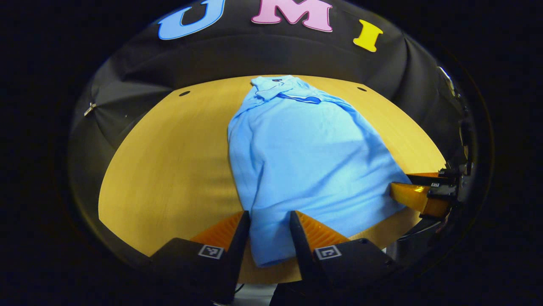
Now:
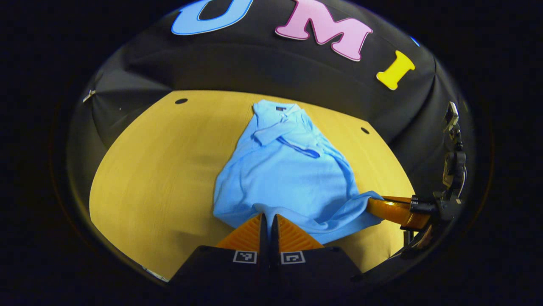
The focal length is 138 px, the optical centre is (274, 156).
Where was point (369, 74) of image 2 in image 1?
[346, 41]
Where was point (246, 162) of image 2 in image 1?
[253, 112]
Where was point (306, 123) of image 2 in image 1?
[302, 85]
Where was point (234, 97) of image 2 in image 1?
[232, 81]
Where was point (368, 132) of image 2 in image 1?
[365, 90]
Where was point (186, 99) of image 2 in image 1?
[188, 91]
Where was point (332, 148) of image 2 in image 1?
[332, 96]
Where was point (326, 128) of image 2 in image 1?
[322, 87]
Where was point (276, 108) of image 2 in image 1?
[273, 80]
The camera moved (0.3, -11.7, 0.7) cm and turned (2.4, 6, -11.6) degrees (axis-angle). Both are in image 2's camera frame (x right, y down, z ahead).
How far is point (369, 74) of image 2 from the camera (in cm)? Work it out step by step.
In image 1: (346, 41)
Lens distortion: too large to triangulate
Depth by eye ≈ 37.6 cm
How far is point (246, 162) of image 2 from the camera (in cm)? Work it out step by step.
In image 1: (253, 112)
Lens distortion: too large to triangulate
Depth by eye ≈ 26.9 cm
